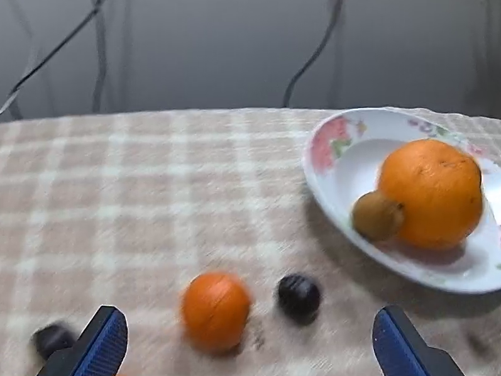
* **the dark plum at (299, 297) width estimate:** 2.5 cm
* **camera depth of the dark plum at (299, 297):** 18.9 cm
